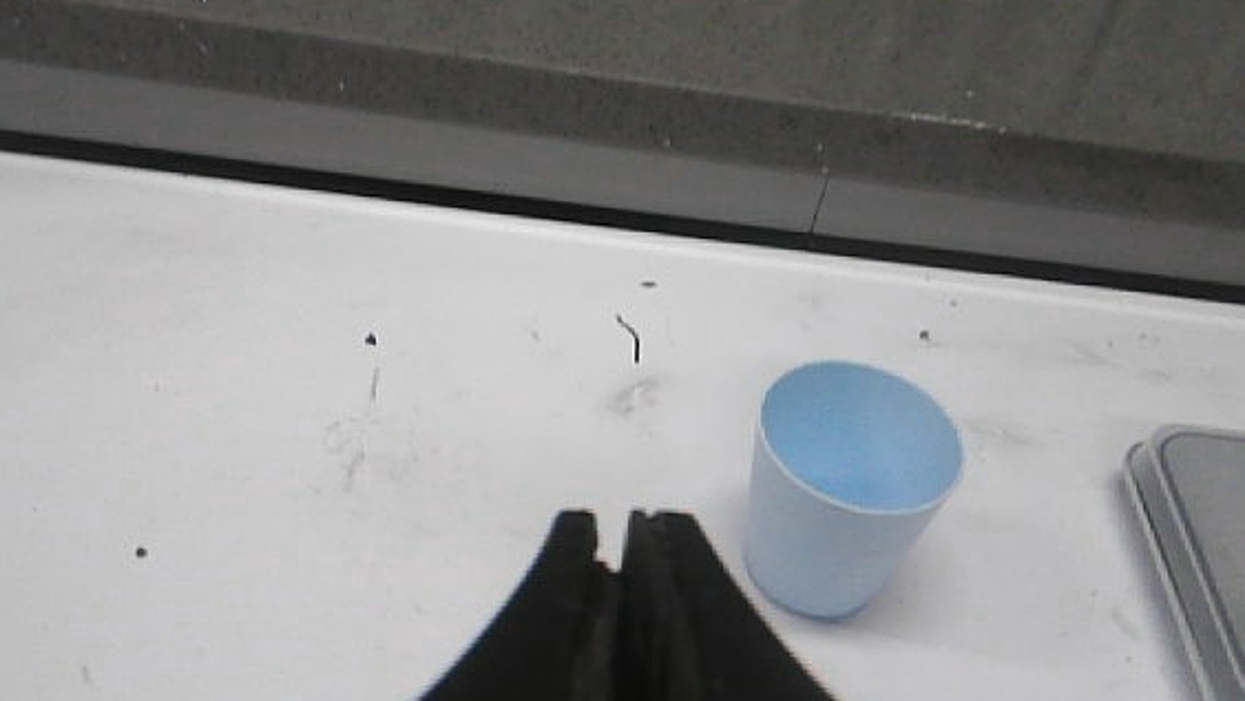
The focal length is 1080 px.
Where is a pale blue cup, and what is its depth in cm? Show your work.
Location: (859, 456)
Edge pixels: (831, 616), (872, 368)
Size in pixels = sqrt((872 - 831)^2 + (616 - 368)^2) = 251 px
Physical size ≈ 9.9 cm
Distance = focal length * physical size / size in pixels = 1080 * 9.9 / 251 = 42.6 cm
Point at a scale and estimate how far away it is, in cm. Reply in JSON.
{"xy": [1241, 511], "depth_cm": 45.1}
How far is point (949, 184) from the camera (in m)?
0.573
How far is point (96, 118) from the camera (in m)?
0.581
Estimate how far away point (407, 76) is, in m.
0.547
